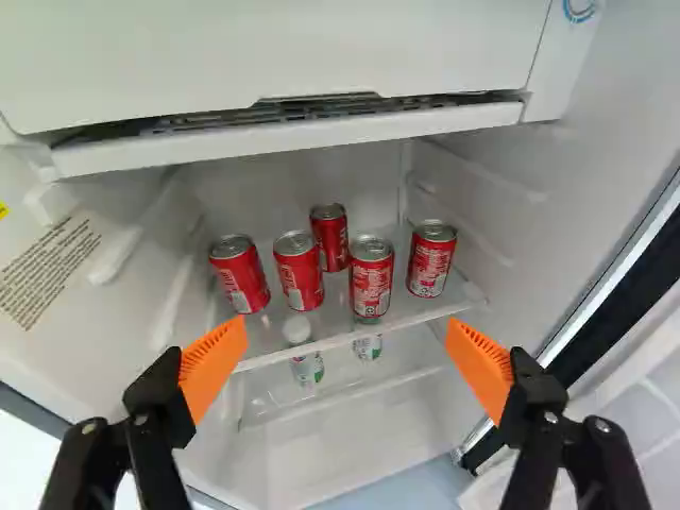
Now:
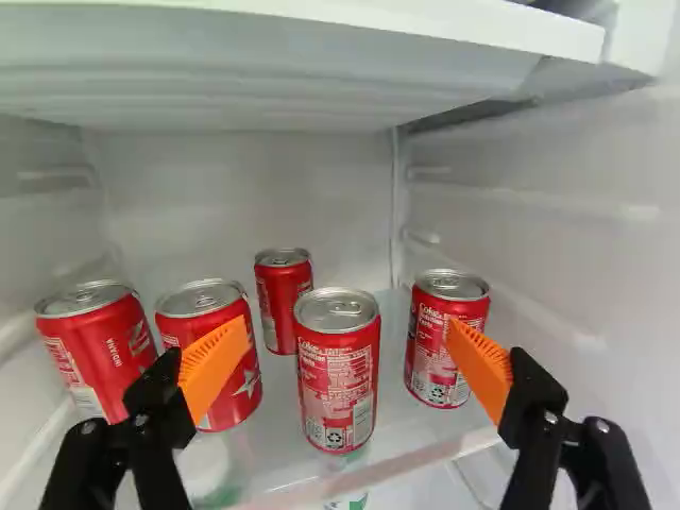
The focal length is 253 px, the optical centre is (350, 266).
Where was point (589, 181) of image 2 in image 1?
[519, 172]
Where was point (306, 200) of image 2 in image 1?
[334, 158]
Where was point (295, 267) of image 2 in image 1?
[337, 219]
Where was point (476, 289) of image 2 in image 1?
[449, 234]
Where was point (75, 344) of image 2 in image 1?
[235, 272]
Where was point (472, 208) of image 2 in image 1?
[457, 172]
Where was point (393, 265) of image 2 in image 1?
[400, 204]
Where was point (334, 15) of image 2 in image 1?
[382, 137]
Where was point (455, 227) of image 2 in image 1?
[446, 183]
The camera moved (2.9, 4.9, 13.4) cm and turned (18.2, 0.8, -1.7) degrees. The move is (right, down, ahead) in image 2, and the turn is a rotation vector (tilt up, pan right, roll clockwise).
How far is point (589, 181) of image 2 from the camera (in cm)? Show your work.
In image 1: (519, 172)
Lens distortion: small
With the camera's turn undone = (519, 172) rotated by (-18.2, -0.8, 1.7) degrees = (506, 261)
Disparity in x = 506 − 589 = -83 px
Pixels from centre = 506 − 350 = 156 px
Depth = (focal length × move right − pixels from centre × move ahead) / disparity = (253 × 2.9 − 156 × 13.4) / (-83) = (733.7 − 2090.4) / (-83) = -1356.7 / (-83) = 16.3 cm
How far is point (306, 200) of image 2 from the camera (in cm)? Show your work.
In image 1: (334, 158)
Lens distortion: small
With the camera's turn undone = (334, 158) rotated by (-18.2, -0.8, 1.7) degrees = (334, 244)
Disparity in y = 244 − 200 = 44 px
Pixels from centre = 244 − 266 = -22 px
Depth = (focal length × move down − pixels from centre × move ahead) / disparity = (253 × 4.9 − (-22) × 13.4) / 44 = (1239.7 − (-294.8)) / 44 = 1534.5 / 44 = 34.9 cm
